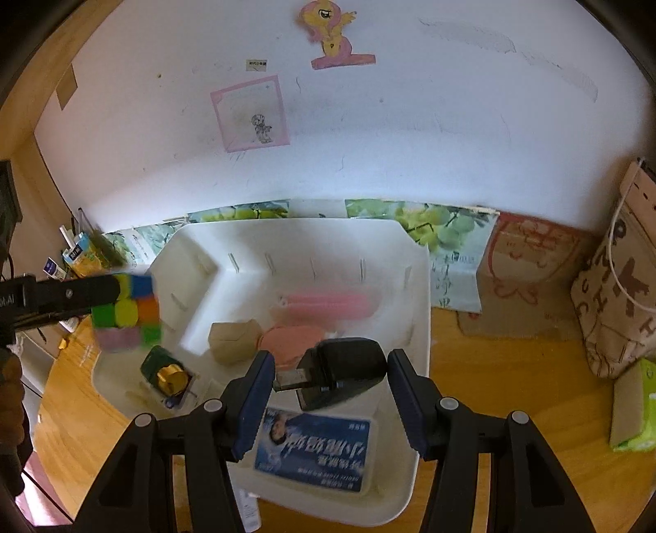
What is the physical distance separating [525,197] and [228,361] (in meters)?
0.350

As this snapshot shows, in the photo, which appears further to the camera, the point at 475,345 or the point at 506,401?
the point at 475,345

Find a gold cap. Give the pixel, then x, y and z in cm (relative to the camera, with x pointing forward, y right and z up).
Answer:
(168, 373), at (19.4, -15.5, -7.9)

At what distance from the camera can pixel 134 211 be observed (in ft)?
0.986

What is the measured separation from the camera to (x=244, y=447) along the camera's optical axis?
0.223 ft

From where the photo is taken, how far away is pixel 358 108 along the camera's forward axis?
16.6cm

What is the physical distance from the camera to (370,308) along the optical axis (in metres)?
0.272

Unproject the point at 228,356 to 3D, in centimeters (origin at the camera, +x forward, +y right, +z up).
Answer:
(24.4, -10.8, -7.0)

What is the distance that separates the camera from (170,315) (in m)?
0.287

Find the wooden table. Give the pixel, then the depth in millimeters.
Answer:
(513, 390), 190 millimeters

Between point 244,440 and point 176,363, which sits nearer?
point 244,440

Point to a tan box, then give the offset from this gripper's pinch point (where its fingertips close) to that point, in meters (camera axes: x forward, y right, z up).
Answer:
(234, 340), offset (0.116, -0.103, -0.016)

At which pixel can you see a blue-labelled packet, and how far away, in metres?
(316, 451), 0.145 metres

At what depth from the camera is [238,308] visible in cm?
30.1

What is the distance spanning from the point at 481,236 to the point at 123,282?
1.035 ft

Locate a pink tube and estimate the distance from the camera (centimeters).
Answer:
(328, 306), 26.2 centimeters

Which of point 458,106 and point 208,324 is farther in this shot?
point 208,324

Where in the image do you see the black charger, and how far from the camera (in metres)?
(345, 373), 0.109 metres

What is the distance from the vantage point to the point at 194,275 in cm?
32.4

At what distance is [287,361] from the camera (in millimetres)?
234

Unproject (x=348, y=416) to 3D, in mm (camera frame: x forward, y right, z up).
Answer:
(157, 11, -86)

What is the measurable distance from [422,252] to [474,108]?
0.141 meters

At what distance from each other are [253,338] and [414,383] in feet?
0.632
